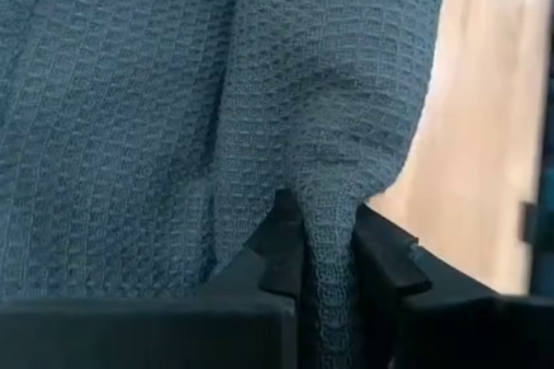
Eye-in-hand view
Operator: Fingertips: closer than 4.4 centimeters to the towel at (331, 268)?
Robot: Yep.
